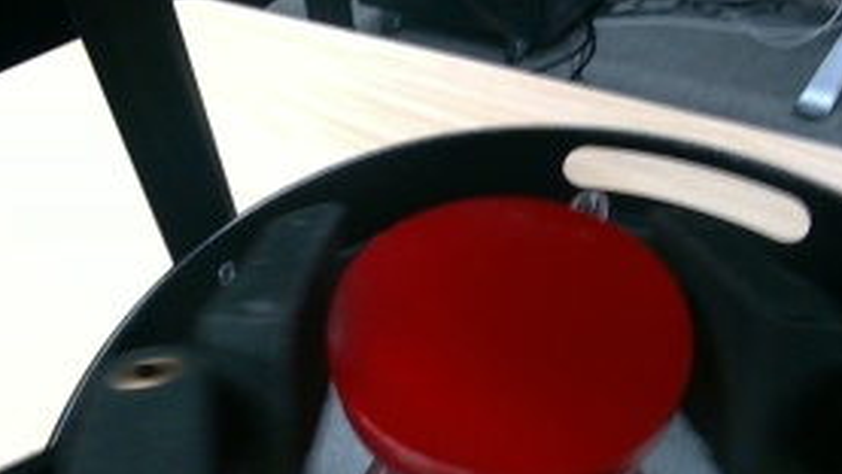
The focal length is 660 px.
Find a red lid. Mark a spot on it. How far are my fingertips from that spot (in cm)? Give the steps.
Where the fingertips would meet: pixel (488, 250), depth ≈ 11.2 cm
Red lid: pixel (509, 335), depth ≈ 7.3 cm
Forward = object depth − fingertip depth = 7.3 − 11.2 = -3.9 cm
Right of the fingertips ≈ -0.1 cm
Down from the fingertips ≈ 0.7 cm
Total distance = √(forward² + right² + down²) = √((-3.9)² + (-0.1)² + 0.7²) = 4.0 cm
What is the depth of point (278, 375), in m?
0.069
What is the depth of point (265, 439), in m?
0.071
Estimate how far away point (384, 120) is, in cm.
34.5
